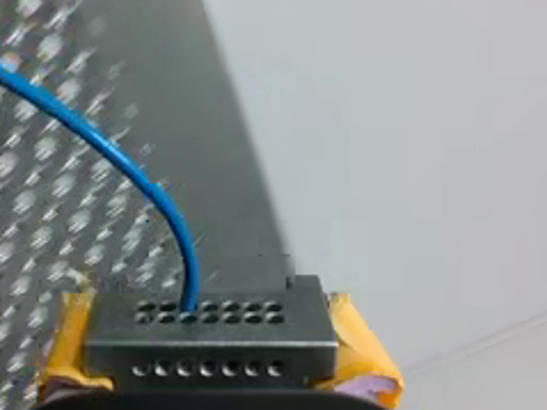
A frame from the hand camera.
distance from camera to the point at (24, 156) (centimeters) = 31.0
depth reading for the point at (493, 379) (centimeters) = 45.2
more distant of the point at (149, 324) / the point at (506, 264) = point at (506, 264)
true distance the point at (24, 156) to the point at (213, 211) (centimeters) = 9.6
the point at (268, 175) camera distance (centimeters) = 35.2
